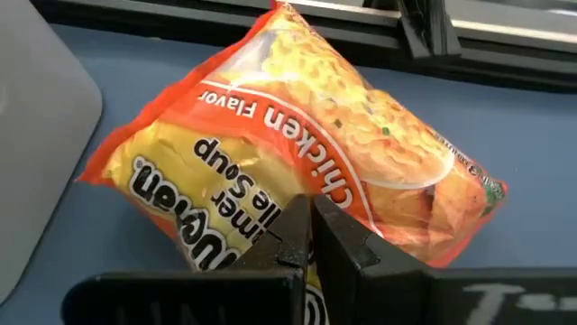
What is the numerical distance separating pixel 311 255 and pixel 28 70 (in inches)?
4.58

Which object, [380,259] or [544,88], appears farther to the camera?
[544,88]

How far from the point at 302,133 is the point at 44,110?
3.96 inches

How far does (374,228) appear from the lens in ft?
0.31

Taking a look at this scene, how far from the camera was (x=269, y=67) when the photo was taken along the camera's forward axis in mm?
107

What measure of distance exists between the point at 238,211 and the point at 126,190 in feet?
0.13

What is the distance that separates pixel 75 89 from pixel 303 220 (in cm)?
11.6

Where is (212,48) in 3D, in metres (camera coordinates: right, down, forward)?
(-0.041, -0.062, 0.160)

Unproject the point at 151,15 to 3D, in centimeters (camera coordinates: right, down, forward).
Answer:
(-7.3, -7.8, 15.6)

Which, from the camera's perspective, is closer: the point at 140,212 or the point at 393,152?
the point at 393,152

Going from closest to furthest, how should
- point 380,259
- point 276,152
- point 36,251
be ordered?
point 380,259, point 276,152, point 36,251

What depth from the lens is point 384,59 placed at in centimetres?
15.5

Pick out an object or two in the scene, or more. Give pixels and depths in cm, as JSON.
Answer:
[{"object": "orange chicken packet", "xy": [297, 153], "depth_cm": 9.9}]

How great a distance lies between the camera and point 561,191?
0.14 metres

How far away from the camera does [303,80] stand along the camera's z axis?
0.341ft

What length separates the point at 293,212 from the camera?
3.46 inches

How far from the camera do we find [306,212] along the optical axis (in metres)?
0.09

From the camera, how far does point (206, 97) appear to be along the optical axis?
0.337 ft
